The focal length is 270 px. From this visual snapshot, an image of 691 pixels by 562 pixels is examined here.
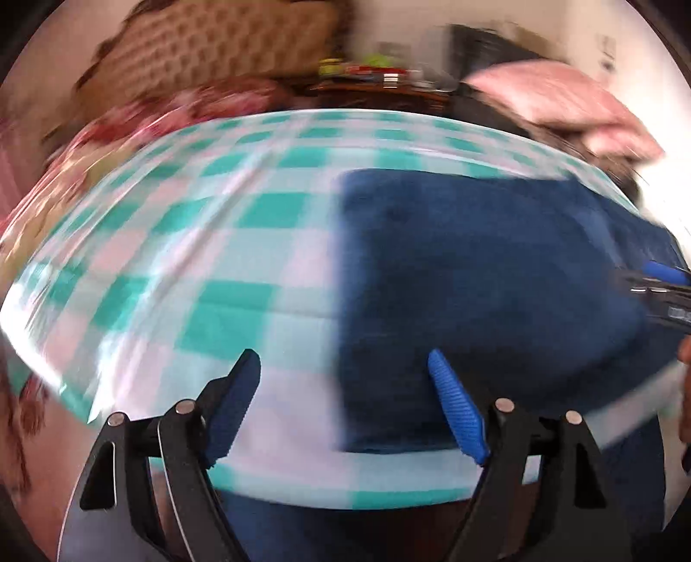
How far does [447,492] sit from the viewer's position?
81 mm

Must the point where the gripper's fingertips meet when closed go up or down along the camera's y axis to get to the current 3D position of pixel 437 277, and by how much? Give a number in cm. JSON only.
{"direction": "up", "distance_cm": 3.9}

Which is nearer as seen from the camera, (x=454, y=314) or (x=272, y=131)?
(x=454, y=314)

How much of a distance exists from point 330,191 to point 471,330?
0.166m

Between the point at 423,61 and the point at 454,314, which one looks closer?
the point at 454,314

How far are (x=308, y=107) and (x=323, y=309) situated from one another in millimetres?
1146

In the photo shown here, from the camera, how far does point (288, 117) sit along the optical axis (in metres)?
0.421

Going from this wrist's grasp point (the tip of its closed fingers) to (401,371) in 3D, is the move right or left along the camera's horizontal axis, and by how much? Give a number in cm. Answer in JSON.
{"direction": "right", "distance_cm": 2.6}

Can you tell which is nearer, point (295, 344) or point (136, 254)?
point (295, 344)

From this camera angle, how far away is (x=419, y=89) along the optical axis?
0.903m

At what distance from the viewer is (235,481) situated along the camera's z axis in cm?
8.5

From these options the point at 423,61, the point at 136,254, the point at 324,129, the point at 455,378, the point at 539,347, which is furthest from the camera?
the point at 423,61

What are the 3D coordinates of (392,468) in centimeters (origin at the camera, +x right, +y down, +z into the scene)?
(2.0, 7.6, 9.1)

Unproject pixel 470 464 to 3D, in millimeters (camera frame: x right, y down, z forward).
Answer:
(54, 78, 88)

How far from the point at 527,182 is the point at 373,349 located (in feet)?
0.844

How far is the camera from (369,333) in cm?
12.9

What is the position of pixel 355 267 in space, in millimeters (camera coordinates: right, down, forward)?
(6, -10, 157)

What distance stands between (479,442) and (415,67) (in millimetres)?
1433

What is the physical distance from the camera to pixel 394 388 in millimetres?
109

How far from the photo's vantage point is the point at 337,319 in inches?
5.47

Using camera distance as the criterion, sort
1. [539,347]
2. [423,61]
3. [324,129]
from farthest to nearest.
[423,61] > [324,129] > [539,347]

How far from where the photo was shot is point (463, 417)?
7.1cm

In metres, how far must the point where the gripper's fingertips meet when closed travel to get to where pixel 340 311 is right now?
0.024

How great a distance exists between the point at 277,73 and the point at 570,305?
1512 millimetres

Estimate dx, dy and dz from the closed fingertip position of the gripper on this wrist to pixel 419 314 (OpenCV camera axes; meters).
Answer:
(0.038, -0.020, 0.002)

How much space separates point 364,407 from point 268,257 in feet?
0.369

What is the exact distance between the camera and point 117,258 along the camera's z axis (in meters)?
0.174
